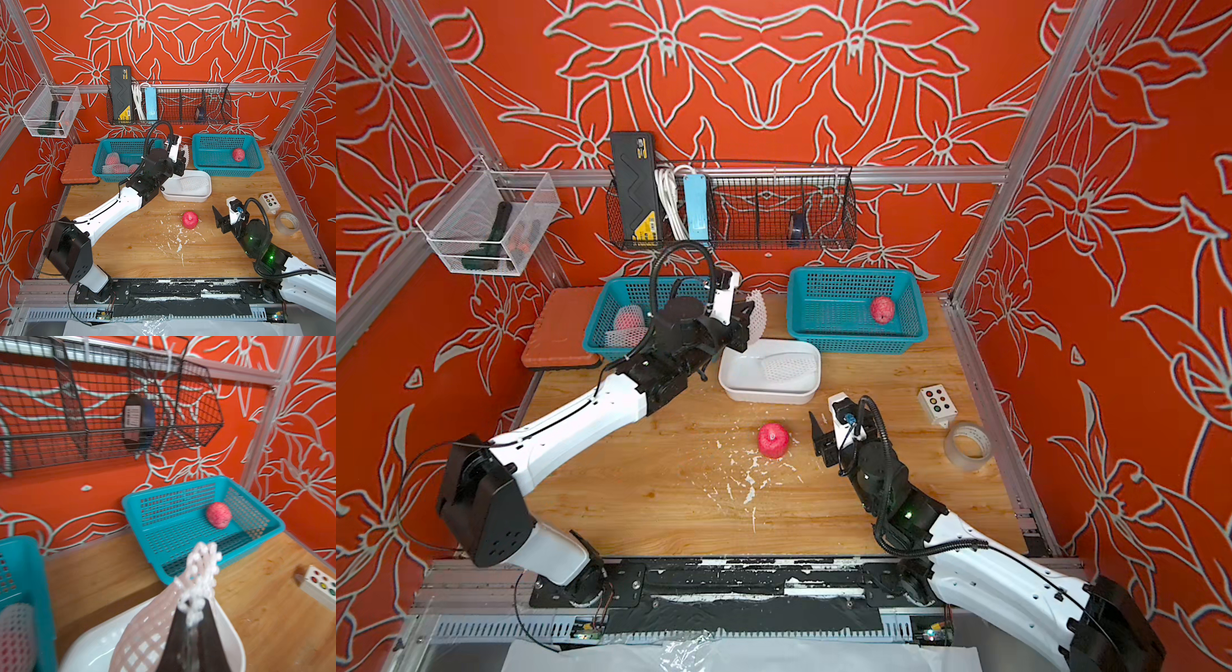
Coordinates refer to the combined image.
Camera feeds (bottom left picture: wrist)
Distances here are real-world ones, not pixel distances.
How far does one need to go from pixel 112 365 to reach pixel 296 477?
61.1cm

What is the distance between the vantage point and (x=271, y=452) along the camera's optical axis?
0.680m

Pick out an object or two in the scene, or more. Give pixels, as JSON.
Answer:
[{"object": "foam net", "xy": [198, 585]}]

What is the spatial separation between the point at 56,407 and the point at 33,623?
0.321m

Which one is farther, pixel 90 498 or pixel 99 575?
pixel 90 498

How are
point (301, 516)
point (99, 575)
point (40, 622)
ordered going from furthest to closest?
point (301, 516) → point (99, 575) → point (40, 622)

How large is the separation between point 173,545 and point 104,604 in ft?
0.652

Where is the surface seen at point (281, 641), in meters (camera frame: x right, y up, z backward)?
(0.224, -0.253, -0.372)

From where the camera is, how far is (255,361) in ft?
1.719

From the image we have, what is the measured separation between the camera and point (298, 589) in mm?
456

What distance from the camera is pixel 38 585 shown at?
328 millimetres

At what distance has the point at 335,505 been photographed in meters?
0.535

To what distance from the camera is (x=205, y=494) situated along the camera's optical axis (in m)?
0.632

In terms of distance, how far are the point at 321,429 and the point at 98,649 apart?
72.1 cm

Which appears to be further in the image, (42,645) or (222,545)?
(222,545)

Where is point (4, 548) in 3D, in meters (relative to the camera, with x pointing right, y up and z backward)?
(-0.272, -0.070, -0.382)

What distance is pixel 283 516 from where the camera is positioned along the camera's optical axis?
2.278 feet

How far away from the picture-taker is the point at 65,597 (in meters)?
0.426
